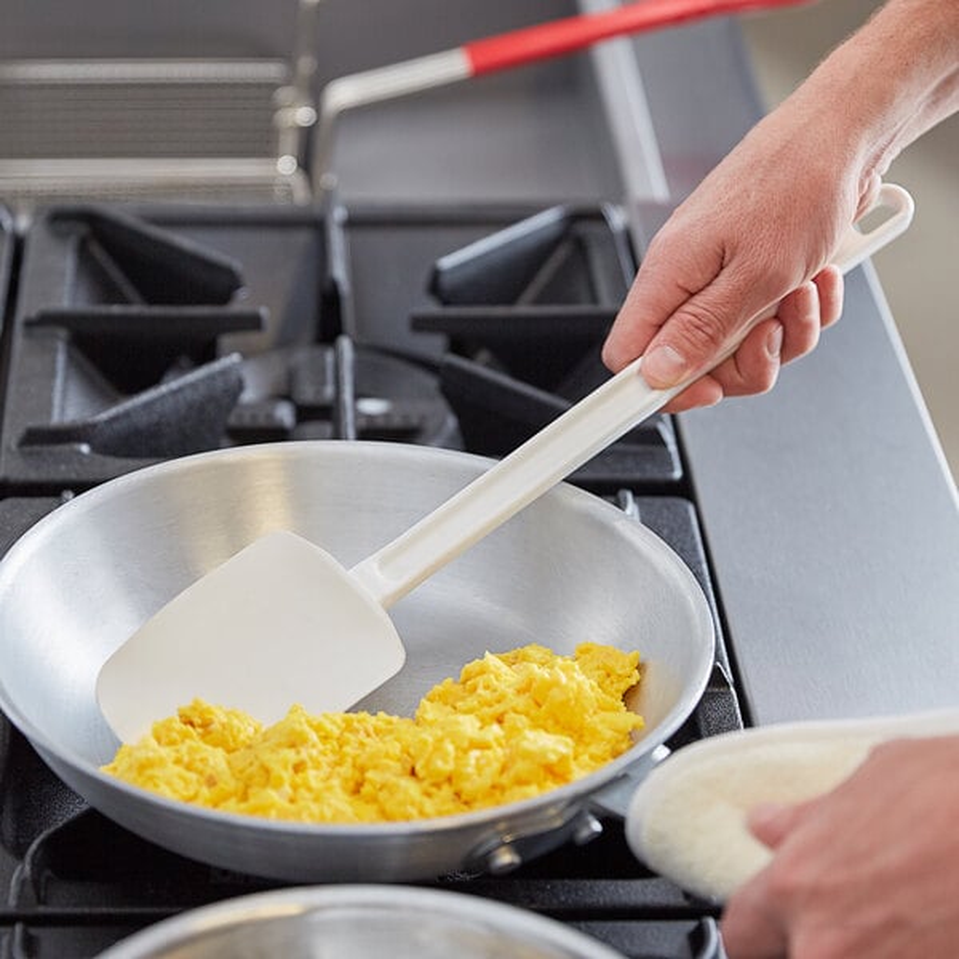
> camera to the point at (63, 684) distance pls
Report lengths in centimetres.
The point at (63, 684) sits about 101.7 cm away.
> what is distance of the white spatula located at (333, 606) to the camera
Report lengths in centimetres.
The camera is 103.2 cm from the white spatula located at (333, 606).
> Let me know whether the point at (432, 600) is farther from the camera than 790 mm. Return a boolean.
True
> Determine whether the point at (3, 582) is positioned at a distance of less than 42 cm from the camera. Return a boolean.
False
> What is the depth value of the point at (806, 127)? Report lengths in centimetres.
It's 110.8 cm away.
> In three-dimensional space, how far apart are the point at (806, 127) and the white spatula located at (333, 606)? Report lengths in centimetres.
Approximately 29.7 cm.
